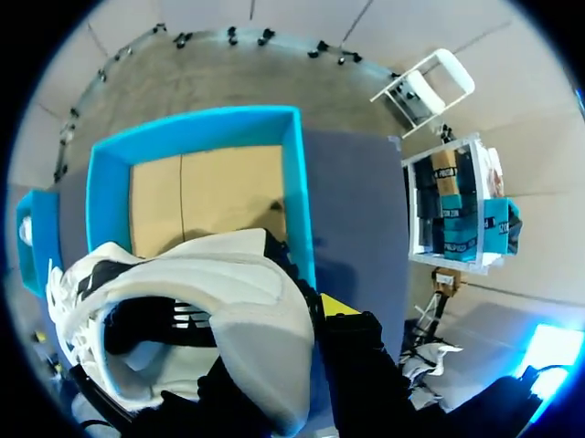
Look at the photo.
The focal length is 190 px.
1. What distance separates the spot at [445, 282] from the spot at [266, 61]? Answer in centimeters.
Straight line: 242.9 cm.
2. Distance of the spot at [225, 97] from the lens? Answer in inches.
41.3 in, roughly.
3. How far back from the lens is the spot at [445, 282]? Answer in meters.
Around 1.341 m.
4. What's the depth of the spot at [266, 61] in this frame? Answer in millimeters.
That's 1114 mm.
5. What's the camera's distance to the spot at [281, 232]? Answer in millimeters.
The depth is 376 mm.
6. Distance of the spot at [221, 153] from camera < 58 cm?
Yes.
